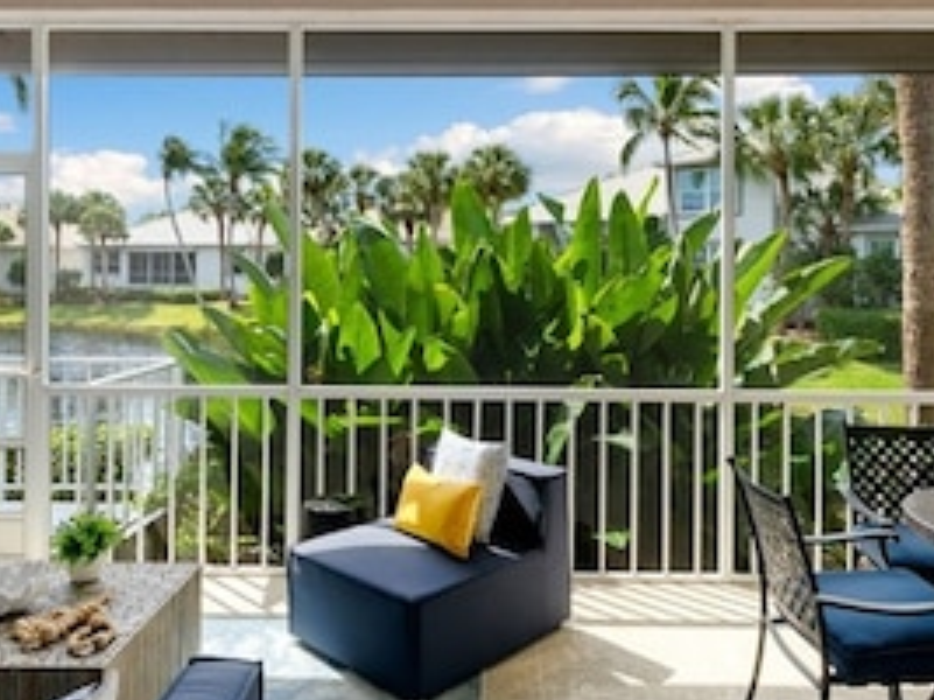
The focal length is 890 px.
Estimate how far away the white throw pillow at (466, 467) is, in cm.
314.1
